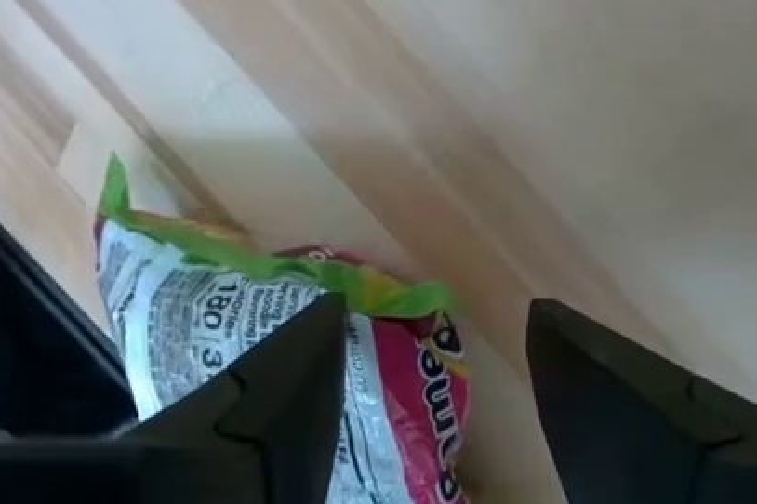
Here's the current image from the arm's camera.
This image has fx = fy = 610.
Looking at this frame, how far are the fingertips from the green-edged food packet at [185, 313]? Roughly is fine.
Roughly 57mm.
